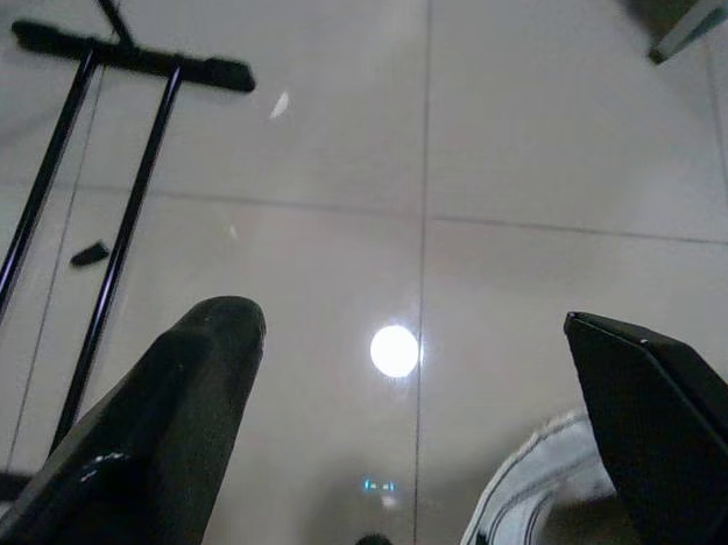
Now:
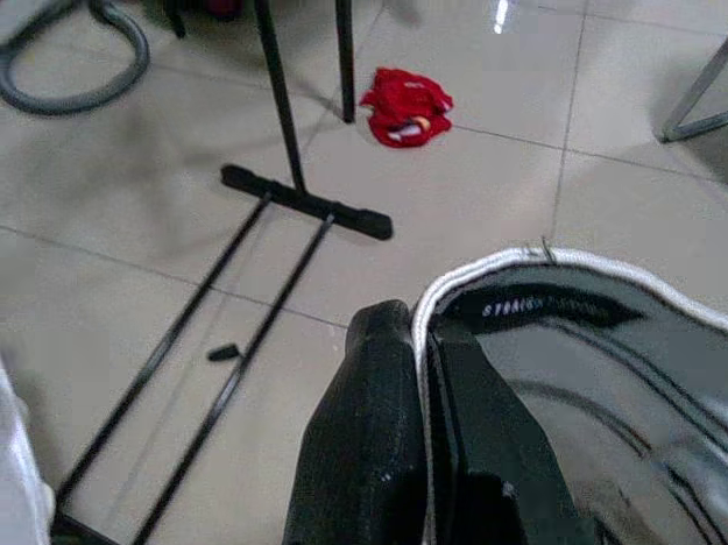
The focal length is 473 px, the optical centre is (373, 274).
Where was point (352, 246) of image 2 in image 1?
[211, 105]
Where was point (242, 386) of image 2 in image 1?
[122, 285]
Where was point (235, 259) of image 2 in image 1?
[71, 143]
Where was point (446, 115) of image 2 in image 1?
out of view
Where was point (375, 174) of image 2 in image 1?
[220, 12]
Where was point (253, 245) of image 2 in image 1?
[89, 123]
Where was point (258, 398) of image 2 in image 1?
[144, 295]
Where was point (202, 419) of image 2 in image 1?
[85, 331]
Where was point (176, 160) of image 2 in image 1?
out of view
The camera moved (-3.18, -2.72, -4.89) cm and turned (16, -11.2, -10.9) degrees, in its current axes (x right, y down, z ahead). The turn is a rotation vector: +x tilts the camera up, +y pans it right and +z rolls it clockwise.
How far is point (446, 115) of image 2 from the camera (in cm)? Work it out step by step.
In image 1: out of view, so can't triangulate
Depth ≈ 112.2 cm
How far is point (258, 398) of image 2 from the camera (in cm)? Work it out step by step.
In image 1: (144, 295)
Lens distortion: small
Without the rotation = (144, 295) rotated by (-16, 11.2, 10.9) degrees = (231, 391)
Parallax in x = 231 - 258 = -27 px
Pixels from centre = 231 - 373 = -142 px
Depth = (focal length × move right - pixels from centre × move ahead) / parallax = (473 × (-3.18) - (-142) × (-4.89)) / (-27) = (-1504.14 - 694.38) / (-27) = -2198.52 / (-27) = 81.4 cm
